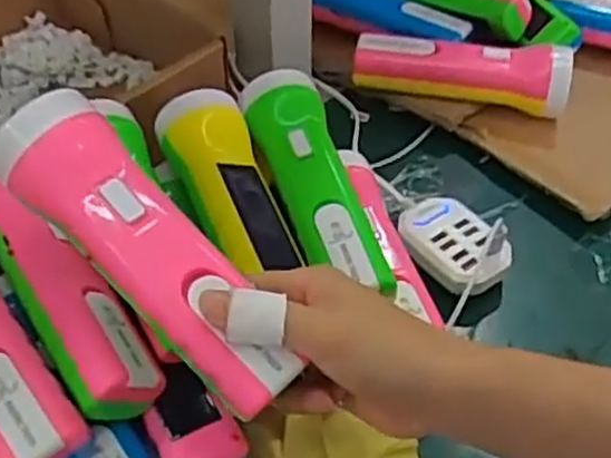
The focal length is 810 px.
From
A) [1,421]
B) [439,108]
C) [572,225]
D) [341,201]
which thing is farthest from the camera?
[439,108]

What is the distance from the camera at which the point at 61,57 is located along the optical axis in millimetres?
646

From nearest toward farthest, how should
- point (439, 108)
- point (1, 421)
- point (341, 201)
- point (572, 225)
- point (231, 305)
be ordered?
point (231, 305) < point (1, 421) < point (341, 201) < point (572, 225) < point (439, 108)

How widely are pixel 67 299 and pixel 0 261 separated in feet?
0.178

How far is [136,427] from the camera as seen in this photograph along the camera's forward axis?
0.409 meters

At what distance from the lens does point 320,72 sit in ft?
2.162

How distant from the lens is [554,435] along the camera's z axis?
1.183 feet

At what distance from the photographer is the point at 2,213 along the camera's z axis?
1.416ft

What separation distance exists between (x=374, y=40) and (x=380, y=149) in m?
0.082

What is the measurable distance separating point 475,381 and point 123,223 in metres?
0.165

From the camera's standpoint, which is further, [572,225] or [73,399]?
[572,225]

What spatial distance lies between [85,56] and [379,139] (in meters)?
0.240

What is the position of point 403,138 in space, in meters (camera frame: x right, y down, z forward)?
(0.074, -0.068, 0.611)

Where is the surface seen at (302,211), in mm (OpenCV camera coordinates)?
(-1, -10, 460)

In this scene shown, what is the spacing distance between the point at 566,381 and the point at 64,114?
0.252 metres

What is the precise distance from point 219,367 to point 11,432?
10.1 cm

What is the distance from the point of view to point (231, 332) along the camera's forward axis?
334mm

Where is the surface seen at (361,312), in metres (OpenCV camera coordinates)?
(0.024, 0.036, 0.348)

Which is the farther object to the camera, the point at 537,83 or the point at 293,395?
the point at 537,83

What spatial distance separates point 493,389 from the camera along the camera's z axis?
34.9 centimetres

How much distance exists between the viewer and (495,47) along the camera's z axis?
0.607m

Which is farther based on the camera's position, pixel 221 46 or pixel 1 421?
pixel 221 46

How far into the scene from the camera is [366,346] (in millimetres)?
336
